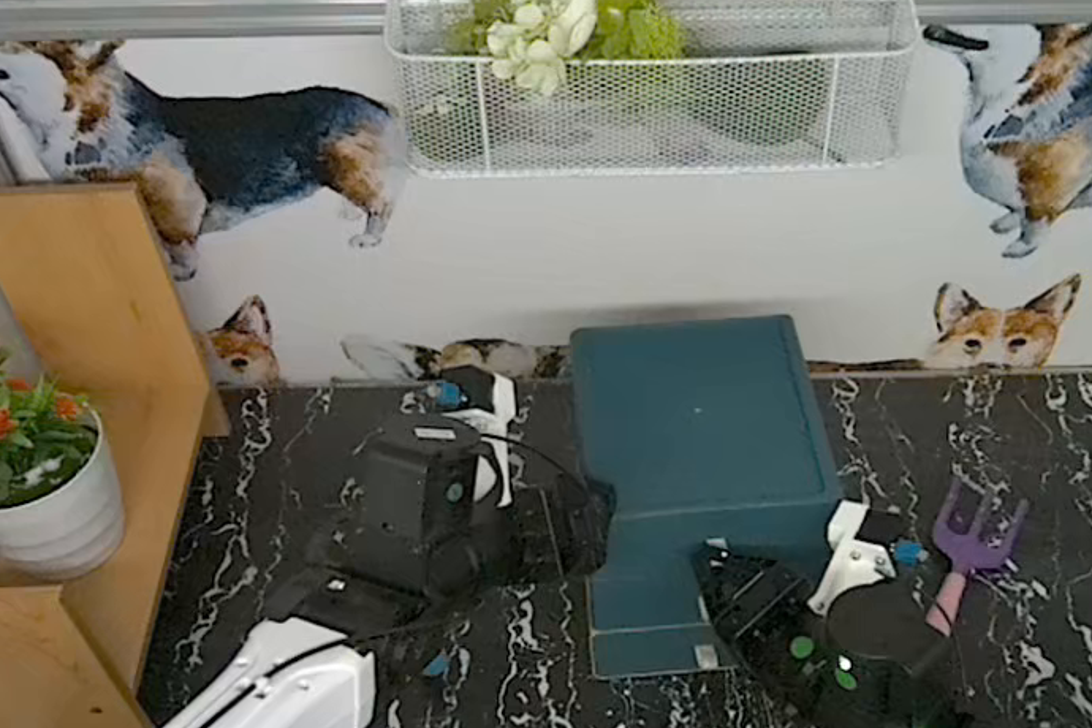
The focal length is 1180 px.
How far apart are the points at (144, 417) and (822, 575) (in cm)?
68.8
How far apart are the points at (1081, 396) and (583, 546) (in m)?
0.694
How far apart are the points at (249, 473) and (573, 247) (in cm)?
39.1
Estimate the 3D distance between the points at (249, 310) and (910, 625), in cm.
80.4
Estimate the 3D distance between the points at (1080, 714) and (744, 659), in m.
0.376
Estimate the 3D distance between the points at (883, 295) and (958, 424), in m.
0.153
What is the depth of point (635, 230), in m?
1.146
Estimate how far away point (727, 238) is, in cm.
115.1
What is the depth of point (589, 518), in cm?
77.4
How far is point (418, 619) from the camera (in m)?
0.642
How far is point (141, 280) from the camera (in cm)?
104.3
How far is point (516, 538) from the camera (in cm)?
76.3
